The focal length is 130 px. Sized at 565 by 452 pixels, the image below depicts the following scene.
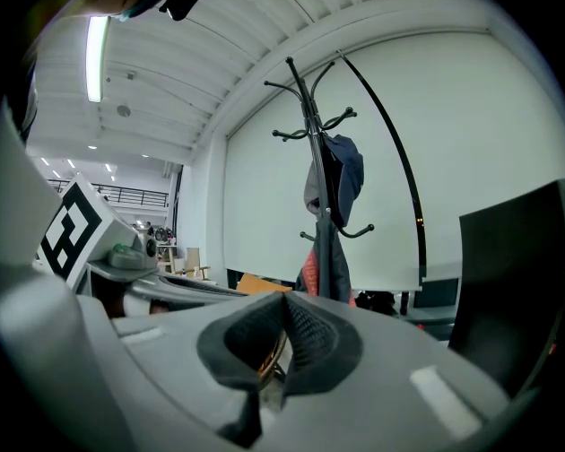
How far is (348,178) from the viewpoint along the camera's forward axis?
0.916ft

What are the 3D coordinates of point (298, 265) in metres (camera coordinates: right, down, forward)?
(0.100, 0.250, 0.845)

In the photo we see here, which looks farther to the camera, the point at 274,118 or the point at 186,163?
the point at 186,163

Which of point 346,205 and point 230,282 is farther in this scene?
point 230,282

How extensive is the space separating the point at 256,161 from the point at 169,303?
133.3 cm

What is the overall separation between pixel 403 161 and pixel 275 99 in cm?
136.7

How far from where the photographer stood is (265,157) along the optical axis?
112.2cm

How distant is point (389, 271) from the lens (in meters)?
0.512

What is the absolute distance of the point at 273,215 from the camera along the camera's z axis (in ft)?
3.324

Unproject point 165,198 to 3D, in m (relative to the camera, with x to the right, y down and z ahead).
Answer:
(-6.056, -1.393, 5.677)

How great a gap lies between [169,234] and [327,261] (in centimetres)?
328.2

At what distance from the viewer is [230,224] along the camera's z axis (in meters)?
1.442

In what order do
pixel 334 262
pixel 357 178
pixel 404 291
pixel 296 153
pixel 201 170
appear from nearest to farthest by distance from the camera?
1. pixel 334 262
2. pixel 357 178
3. pixel 404 291
4. pixel 296 153
5. pixel 201 170

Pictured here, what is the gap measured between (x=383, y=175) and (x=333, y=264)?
2.059ft

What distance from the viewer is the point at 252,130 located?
1319 mm

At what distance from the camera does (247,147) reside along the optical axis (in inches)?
53.07

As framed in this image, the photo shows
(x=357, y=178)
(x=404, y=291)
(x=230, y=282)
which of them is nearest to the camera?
(x=357, y=178)

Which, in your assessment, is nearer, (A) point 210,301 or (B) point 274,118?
(A) point 210,301

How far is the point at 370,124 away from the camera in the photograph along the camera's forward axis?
571 millimetres

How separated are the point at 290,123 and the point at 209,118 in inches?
63.63

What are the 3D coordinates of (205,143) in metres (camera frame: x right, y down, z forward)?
(-1.269, -1.349, 1.859)

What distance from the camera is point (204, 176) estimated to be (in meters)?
1.604

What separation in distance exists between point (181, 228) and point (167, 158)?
1463 millimetres
